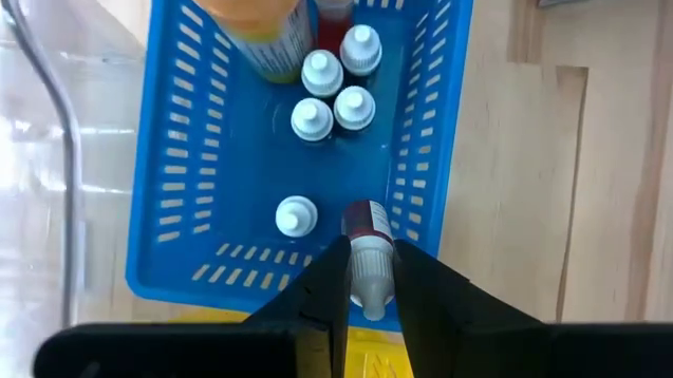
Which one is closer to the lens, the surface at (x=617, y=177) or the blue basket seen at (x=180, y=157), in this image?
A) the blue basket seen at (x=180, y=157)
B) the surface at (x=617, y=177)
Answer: A
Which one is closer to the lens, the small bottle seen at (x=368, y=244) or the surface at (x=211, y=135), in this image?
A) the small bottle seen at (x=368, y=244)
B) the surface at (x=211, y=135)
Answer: A
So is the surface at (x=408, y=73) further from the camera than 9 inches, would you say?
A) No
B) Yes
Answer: A
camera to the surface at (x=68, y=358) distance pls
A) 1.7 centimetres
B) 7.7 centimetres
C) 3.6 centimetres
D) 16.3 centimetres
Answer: C
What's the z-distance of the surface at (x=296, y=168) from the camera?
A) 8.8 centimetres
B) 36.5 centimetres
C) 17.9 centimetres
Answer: C
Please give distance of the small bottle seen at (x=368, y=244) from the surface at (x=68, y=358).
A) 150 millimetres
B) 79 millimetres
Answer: B
